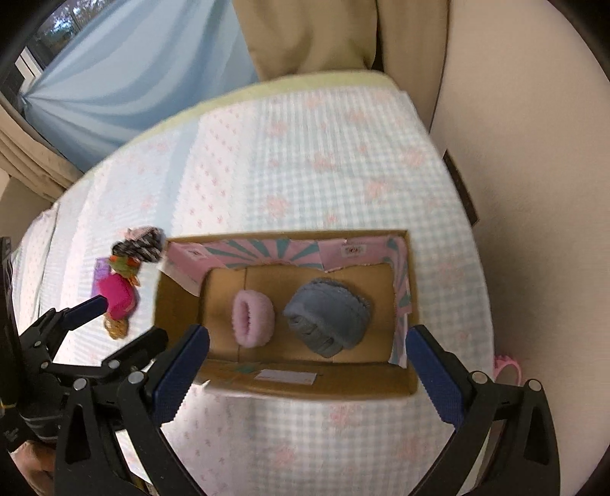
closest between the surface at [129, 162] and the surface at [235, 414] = surface at [235, 414]
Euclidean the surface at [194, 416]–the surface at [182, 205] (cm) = 40.5
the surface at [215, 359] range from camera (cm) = 31.9
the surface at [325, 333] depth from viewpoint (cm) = 24.7
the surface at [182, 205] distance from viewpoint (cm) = 43.5
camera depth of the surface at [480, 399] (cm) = 5.1
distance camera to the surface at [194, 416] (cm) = 29.3
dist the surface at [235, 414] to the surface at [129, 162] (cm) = 77.1
